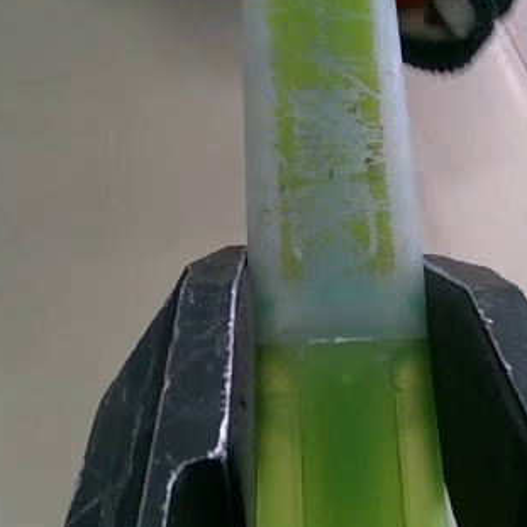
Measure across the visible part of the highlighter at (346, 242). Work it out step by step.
Real span: about 2.3 cm
Edges: (248, 244), (419, 241)
Span in the image = sqrt((419 - 248)^2 + (244 - 241)^2) = 171 px
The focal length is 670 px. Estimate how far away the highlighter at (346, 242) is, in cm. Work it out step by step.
Distance = focal length * real span / span in the image = 670 * 2.3 / 171 = 9.0 cm
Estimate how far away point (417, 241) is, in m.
0.09
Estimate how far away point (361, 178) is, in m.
0.09
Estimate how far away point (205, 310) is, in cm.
7.5
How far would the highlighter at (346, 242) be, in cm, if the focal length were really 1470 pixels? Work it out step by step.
Distance = focal length * real span / span in the image = 1470 * 2.3 / 171 = 19.8 cm
